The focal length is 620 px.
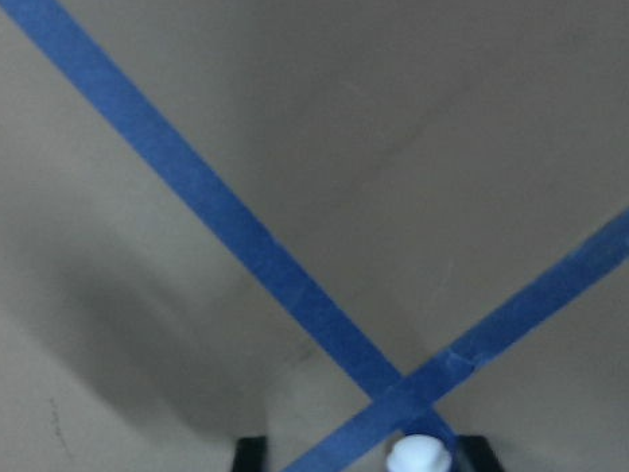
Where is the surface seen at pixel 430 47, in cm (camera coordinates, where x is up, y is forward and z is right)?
(4.1, 13.6, 2.5)

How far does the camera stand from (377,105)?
139 millimetres

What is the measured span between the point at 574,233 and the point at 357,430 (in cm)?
7.1

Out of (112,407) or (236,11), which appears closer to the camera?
(236,11)

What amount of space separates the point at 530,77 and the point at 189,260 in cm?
8.7

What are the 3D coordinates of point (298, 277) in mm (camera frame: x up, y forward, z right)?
(-10, 148, -4)

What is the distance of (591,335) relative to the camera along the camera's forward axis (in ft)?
0.494

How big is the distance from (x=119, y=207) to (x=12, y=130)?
29mm

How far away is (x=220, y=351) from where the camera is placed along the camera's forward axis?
0.153m

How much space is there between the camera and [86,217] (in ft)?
0.478

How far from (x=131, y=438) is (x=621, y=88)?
5.64 inches

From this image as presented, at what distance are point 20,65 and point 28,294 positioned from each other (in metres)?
0.053

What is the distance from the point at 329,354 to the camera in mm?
152

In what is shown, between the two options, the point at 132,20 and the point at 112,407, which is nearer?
the point at 132,20

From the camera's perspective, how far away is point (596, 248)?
0.146 meters

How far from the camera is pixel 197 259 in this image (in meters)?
0.148

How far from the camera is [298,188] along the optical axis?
0.143 metres

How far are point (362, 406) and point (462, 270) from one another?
4.2cm

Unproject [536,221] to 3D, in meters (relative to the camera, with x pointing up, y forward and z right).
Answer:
(0.003, 0.144, 0.051)

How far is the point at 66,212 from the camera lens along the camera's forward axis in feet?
0.478
